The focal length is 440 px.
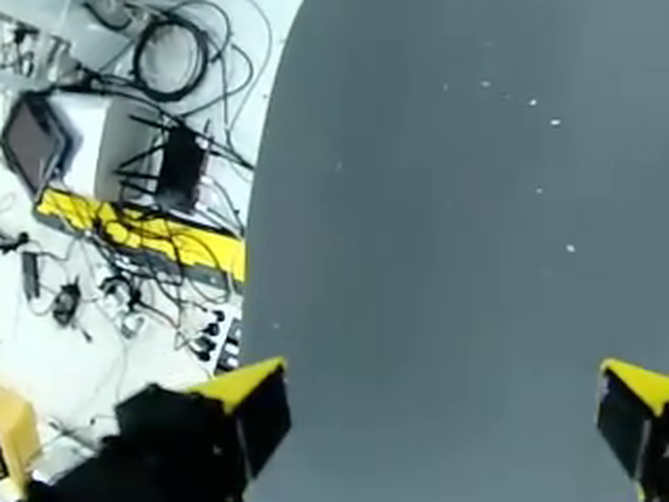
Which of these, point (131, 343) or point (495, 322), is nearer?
point (495, 322)

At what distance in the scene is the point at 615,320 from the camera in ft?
0.975

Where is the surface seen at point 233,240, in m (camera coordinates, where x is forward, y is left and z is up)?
(1.106, 0.258, 0.022)

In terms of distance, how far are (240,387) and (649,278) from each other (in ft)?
1.090

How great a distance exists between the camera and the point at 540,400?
12.53 inches

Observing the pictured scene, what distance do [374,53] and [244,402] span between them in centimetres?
28.9

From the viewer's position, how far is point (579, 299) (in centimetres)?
30.1

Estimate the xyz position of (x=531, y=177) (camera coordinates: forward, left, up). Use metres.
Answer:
(0.297, -0.144, 0.053)

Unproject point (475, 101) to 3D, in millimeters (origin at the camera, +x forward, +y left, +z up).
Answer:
(298, -101, 110)

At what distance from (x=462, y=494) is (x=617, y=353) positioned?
18.6 centimetres

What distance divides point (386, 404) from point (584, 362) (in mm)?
164

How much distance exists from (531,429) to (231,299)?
95.7 cm

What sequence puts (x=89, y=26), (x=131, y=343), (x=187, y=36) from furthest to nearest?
(x=131, y=343), (x=187, y=36), (x=89, y=26)

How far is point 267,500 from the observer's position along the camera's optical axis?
384 mm

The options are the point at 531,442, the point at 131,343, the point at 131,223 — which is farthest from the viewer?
the point at 131,343

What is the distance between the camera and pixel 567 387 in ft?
1.025

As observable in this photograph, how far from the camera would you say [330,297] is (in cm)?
33.9

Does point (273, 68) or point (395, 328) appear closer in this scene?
point (395, 328)

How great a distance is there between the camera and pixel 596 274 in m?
0.296

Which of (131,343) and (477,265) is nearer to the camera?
(477,265)

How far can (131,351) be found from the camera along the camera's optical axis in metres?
1.302

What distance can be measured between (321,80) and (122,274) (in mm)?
1155

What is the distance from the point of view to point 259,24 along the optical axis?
0.984 m
